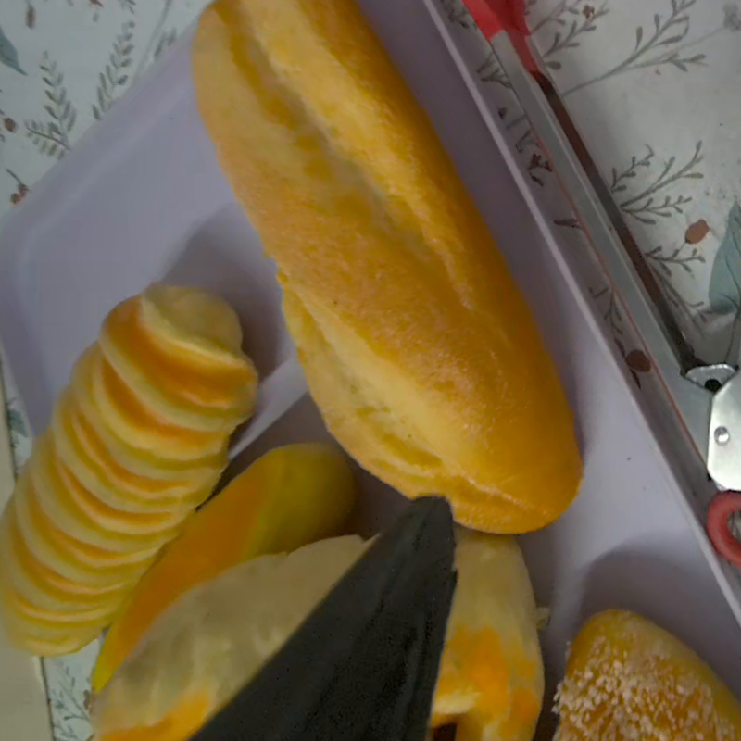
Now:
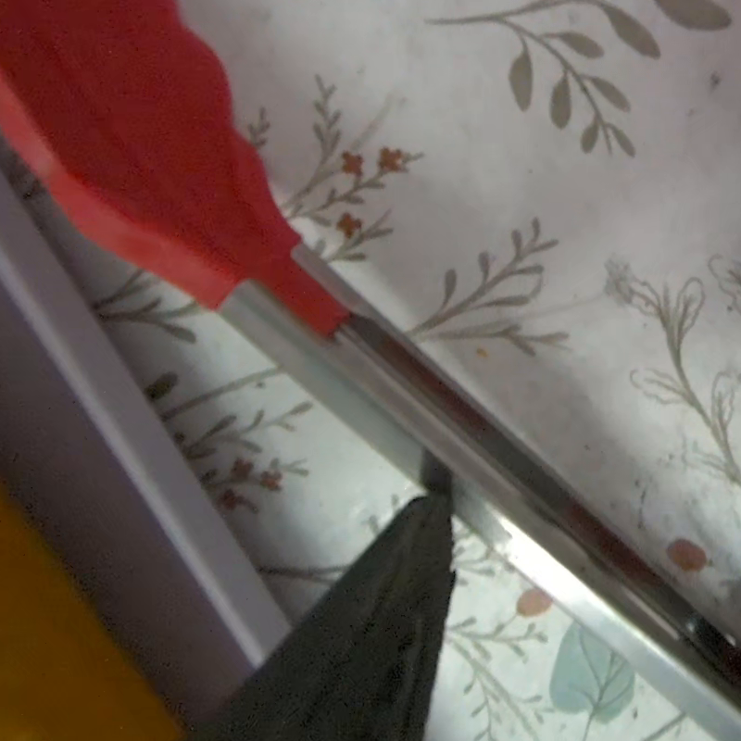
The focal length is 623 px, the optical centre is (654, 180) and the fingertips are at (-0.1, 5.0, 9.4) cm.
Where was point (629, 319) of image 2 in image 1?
[740, 40]
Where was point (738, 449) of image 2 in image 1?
out of view
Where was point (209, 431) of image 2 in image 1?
[522, 137]
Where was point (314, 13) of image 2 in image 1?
out of view
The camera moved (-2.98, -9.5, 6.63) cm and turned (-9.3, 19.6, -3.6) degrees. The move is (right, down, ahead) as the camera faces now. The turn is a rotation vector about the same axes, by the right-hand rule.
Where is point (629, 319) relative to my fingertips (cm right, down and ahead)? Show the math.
Same point in image 1: (740, 40)
Lens distortion: small
Corrected for the turn = (740, 40) rotated by (9.3, -19.6, 3.6) degrees = (536, -75)
Parallax in y = -75 - 319 = -394 px
Pixels from centre = -75 - 180 = -255 px
Depth = (focal length * move down - pixels from centre * move ahead) / parallax = (623 * (-9.5) - (-255) * 6.63) / (-394) = (-5918.5 - (-1690.65)) / (-394) = -4227.85 / (-394) = 10.7 cm
Right of the camera ≈ -0.4 cm
Down from the camera ≈ 2.2 cm
From the fingertips = (right, down, depth) - fingertips = (-0.4, 2.2, 10.7) - (-0.1, 5.0, 9.4) = (-0.3, -2.8, 1.3) cm
Would closing now pinch that exact spot? no
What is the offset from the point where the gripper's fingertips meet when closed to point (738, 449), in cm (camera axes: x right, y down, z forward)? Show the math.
Same point in image 1: out of view, so can't triangulate
Estimated depth ≈ 11.8 cm
Right of the camera ≈ 1.6 cm
Down from the camera ≈ 4.8 cm
From the fingertips = (right, down, depth) - fingertips = (1.6, 4.8, 11.8) - (-0.1, 5.0, 9.4) = (1.7, -0.2, 2.4) cm
Would closing now pinch that exact spot? no
